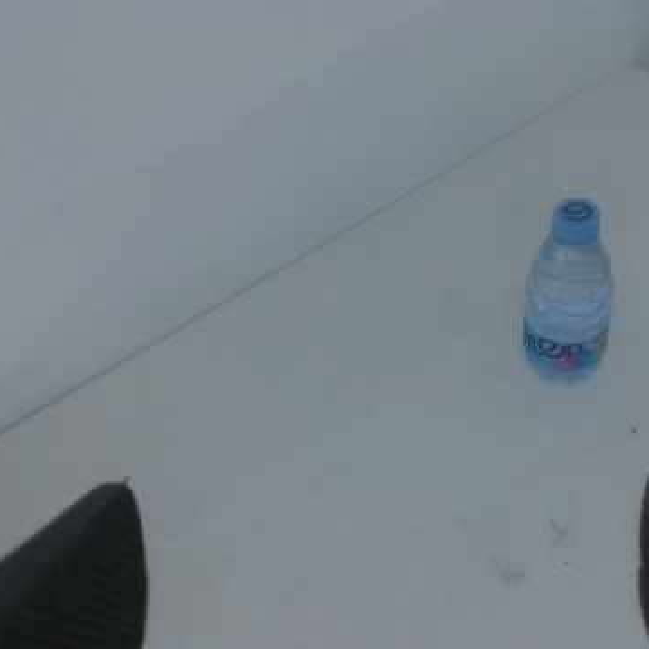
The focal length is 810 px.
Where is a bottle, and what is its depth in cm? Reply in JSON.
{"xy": [568, 282], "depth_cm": 56.4}
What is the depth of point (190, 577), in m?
0.598
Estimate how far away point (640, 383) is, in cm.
64.7
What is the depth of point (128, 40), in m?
0.560
